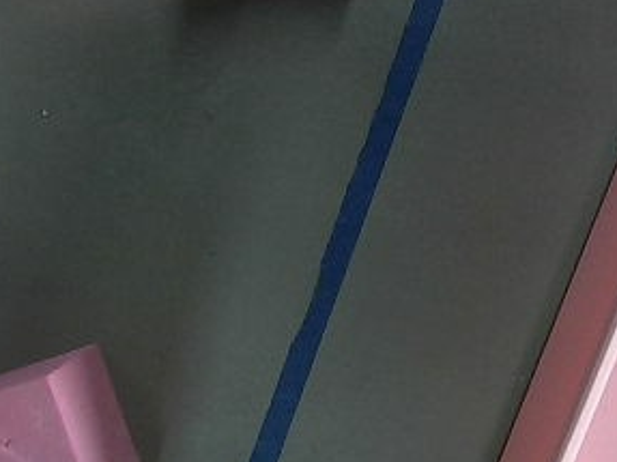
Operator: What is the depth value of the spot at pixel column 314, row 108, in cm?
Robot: 36.6 centimeters.
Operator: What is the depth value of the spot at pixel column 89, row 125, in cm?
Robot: 37.0 centimeters.
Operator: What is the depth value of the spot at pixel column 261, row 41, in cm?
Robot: 36.6 centimeters.
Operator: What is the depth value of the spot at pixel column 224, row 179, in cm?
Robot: 36.8 centimeters.
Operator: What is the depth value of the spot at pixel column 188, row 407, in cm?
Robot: 37.2 centimeters.
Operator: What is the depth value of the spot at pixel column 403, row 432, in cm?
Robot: 36.8 centimeters.
